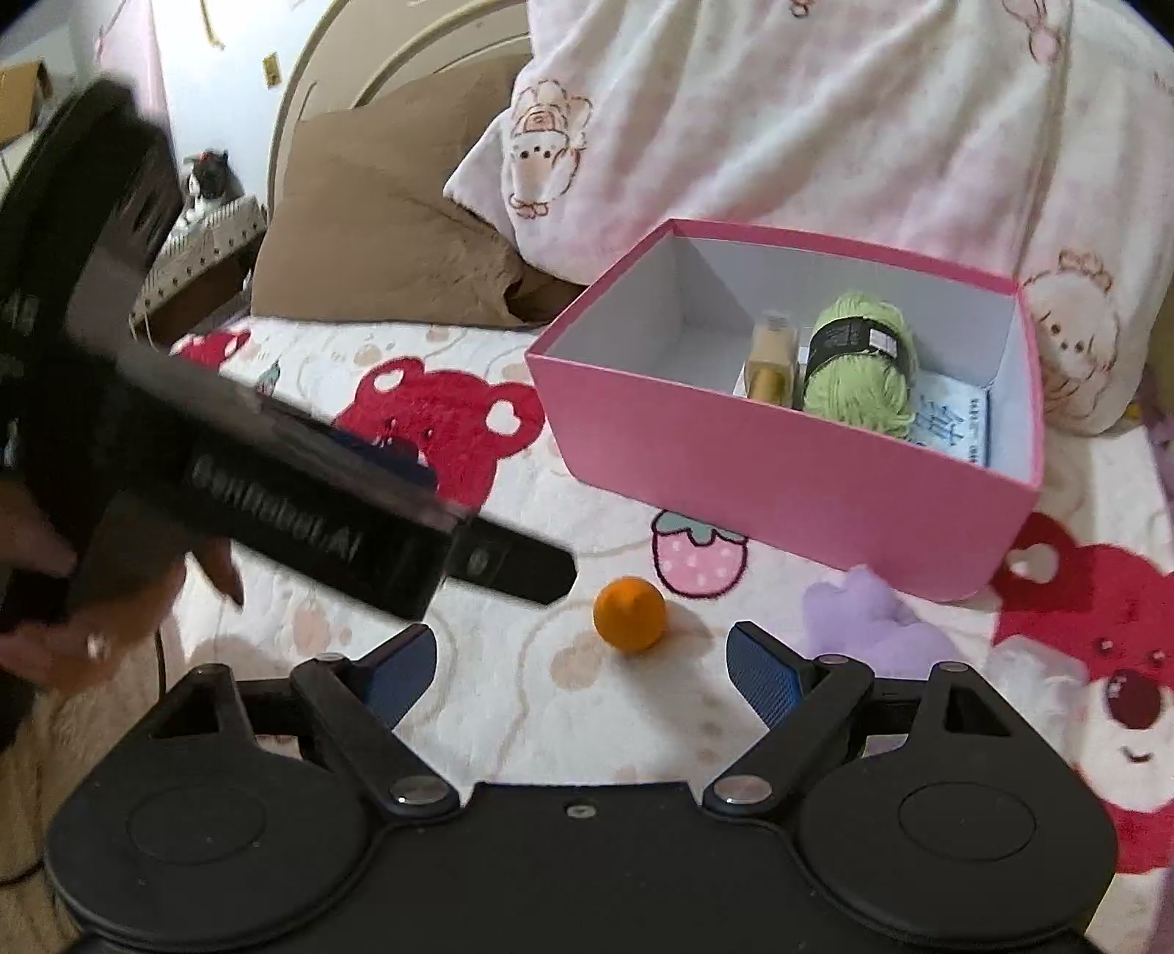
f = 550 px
Operator: When the gold-capped bottle is moved over to the brown pillow located at [382, 235], does it end up farther from the camera or closer to it?
Robot: farther
Operator: Left or right: which way does the small orange ball located at [629, 613] travel to reach the brown pillow located at [382, 235] in this shot?
Robot: left
Operator: Is the small orange ball located at [629, 613] too wide for the jaws at an opening of 20 millimetres?
Robot: yes
